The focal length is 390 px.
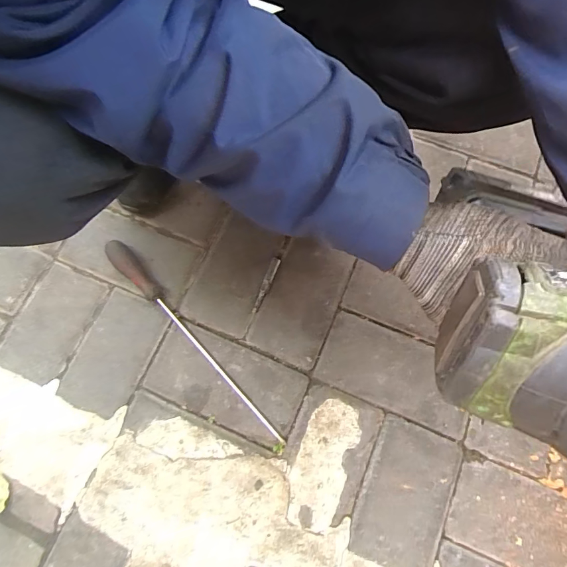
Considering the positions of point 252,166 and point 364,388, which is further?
point 364,388

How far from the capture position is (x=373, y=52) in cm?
28.0

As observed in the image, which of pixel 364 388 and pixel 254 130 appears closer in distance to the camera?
pixel 254 130

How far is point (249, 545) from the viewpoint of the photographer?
0.43 metres

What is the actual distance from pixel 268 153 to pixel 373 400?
37.5 centimetres

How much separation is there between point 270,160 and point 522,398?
16.1cm

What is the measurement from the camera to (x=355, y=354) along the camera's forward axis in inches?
19.92

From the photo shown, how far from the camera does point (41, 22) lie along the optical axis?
18.3cm

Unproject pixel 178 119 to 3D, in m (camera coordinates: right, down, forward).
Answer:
(-0.060, -0.093, 0.220)

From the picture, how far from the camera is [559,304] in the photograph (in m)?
0.14

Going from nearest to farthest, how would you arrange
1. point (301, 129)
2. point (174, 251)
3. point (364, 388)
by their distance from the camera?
point (301, 129) < point (364, 388) < point (174, 251)

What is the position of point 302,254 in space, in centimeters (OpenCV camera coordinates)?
(2.7, -4.1, 55.2)

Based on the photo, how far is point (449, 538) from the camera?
0.44 m

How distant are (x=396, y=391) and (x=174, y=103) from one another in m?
0.42

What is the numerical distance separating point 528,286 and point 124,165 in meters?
0.24

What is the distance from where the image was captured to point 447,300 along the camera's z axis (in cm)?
21.0

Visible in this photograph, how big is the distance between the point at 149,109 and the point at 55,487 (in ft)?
1.55

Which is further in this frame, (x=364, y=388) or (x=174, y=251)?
(x=174, y=251)

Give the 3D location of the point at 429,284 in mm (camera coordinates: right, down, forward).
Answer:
(82, 0, 217)

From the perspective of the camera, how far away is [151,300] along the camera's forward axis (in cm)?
51.7

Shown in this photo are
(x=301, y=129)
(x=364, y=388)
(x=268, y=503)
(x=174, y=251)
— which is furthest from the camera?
(x=174, y=251)

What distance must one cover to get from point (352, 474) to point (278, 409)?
4.58 inches

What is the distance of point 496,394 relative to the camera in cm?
14.9
